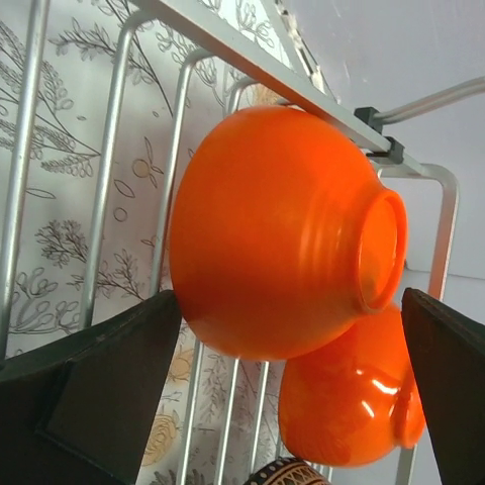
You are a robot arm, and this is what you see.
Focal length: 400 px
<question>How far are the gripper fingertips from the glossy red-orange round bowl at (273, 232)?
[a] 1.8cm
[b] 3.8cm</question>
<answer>b</answer>
